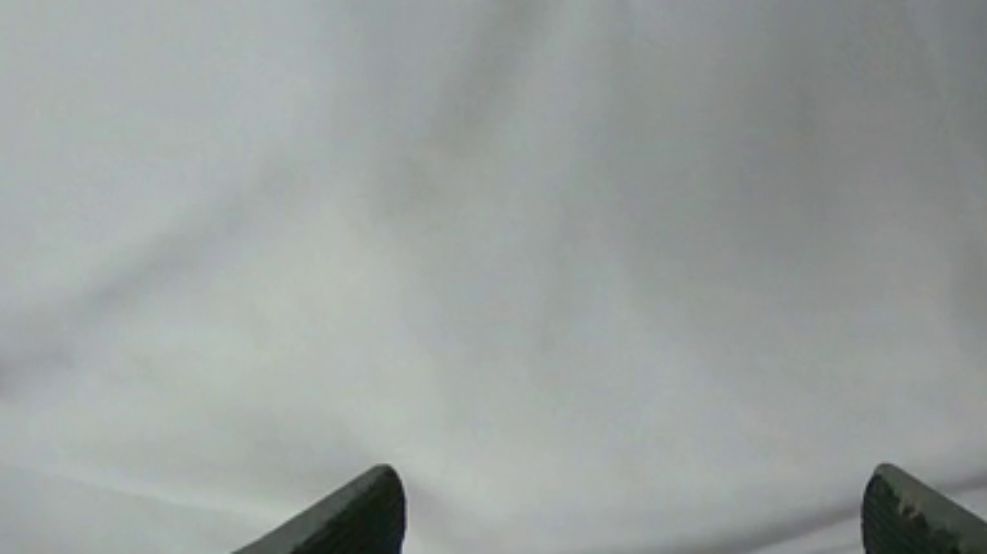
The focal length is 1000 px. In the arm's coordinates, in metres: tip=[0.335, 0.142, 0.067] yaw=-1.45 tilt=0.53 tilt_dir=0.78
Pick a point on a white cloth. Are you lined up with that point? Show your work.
White cloth: pixel (560, 132)
Spot straight below the gripper: (726, 357)
Offset right in the image ≈ -0.033 m
Offset up in the image ≈ 0.040 m
Image right, in the arm's axes = (cos(yaw), sin(yaw)) = (cos(-1.45), sin(-1.45)) = (0.121, -0.993)
Image up, in the arm's axes = (-sin(yaw), cos(yaw)) = (0.993, 0.121)
Move = offset right · image right + offset up · image up = -0.033 · (0.121, -0.993) + 0.040 · (0.993, 0.121) = (0.036, 0.038) m
New position = tip + move = (0.335, 0.142) + (0.036, 0.038) = (0.371, 0.180) m
Length of the move = √(0.036² + 0.038²) = 0.052 m
Lined up (within 0.02 m)? 0.052 ≥ 0.02, so no
